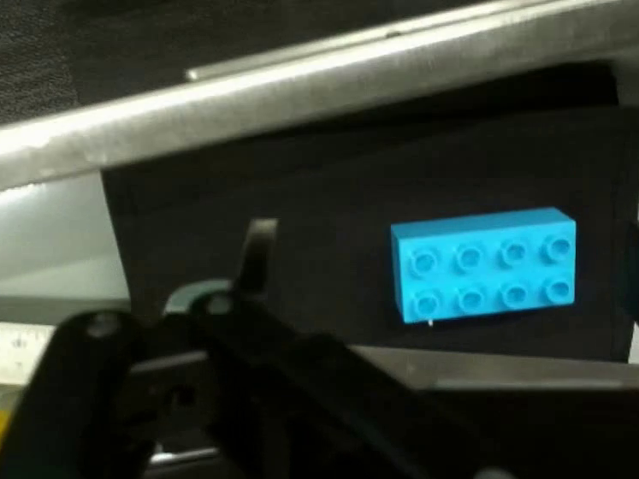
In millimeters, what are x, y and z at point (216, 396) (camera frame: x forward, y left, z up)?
(119, 19, -29)

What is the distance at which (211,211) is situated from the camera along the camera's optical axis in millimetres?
249

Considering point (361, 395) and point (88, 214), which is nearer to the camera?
point (361, 395)

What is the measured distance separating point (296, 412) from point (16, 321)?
0.205 metres

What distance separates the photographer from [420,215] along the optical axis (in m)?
0.255

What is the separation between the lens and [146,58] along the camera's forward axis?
1018mm

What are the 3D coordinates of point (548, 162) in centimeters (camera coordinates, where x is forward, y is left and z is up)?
(25.2, -9.4, 3.2)

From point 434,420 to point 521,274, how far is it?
18.7 centimetres

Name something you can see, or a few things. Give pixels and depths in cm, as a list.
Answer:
- flat black case (320, 195): 25.0 cm

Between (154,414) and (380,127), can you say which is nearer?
(154,414)

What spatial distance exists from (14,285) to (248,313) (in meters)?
0.182

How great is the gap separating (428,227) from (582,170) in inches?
2.73

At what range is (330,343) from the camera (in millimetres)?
97

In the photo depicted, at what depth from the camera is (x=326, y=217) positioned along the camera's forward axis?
25.2 cm

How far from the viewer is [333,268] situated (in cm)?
25.7

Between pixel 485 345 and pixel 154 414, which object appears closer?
pixel 154 414

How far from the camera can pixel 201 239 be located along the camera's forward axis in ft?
0.826

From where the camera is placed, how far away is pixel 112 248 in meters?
0.257
